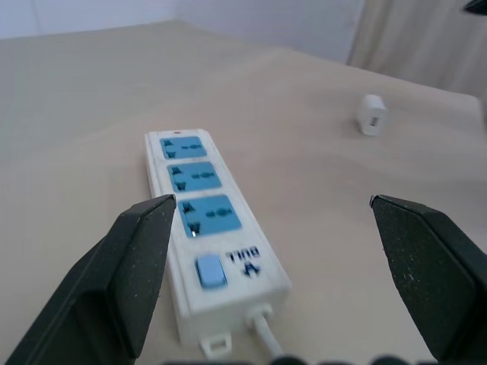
In reality, the switch @ column 209, row 271 is 13 mm wide.
By my estimate, the switch @ column 209, row 271 is 150 mm from the camera.
